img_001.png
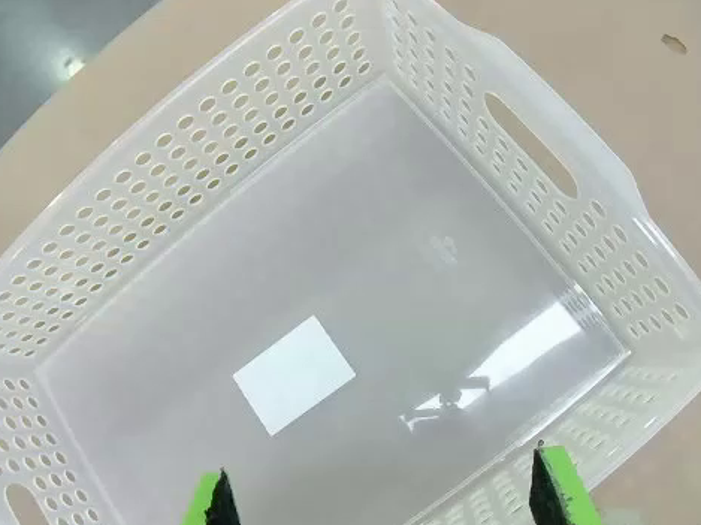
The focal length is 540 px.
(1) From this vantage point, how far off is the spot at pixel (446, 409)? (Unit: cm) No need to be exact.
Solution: About 23cm.
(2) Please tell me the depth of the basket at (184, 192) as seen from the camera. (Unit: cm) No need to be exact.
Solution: About 26cm.
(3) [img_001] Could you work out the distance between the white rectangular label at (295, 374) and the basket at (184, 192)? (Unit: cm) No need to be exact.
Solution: About 11cm.
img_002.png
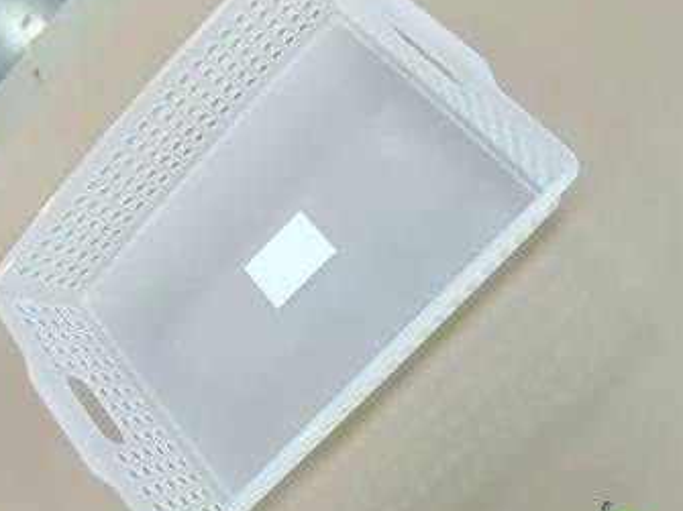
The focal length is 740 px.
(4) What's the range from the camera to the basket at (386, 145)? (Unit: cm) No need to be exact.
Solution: About 43cm.
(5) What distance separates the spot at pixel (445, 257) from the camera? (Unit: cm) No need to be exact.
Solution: About 41cm.
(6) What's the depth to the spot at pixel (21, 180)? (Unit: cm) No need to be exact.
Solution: About 52cm.
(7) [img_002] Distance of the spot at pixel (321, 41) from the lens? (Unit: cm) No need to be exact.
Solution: About 46cm.
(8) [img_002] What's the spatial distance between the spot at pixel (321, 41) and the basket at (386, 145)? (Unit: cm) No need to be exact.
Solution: About 9cm.
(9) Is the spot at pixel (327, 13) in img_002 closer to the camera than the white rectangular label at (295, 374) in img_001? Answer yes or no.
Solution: No.
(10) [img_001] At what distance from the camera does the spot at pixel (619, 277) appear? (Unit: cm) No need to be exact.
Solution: About 20cm.
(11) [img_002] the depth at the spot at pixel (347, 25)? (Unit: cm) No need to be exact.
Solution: About 45cm.
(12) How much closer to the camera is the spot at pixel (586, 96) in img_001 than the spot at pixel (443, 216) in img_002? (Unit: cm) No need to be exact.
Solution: 16cm.
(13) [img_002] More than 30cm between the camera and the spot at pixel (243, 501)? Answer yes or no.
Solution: Yes.
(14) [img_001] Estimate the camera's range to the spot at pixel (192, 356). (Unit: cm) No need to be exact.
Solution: About 26cm.
